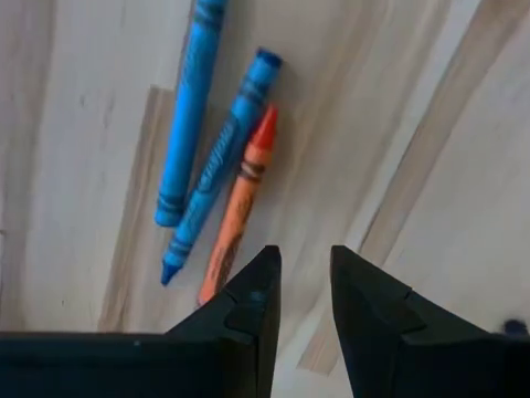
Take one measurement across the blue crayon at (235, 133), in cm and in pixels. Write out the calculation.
Actual span ≈ 9.0 cm
Opposite edges: (169, 281), (272, 53)
Span in the image = sqrt((272 - 169)^2 + (281 - 53)^2) = 250 px
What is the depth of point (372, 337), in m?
0.07
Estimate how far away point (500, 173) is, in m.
0.13
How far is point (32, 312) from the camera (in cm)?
14.8
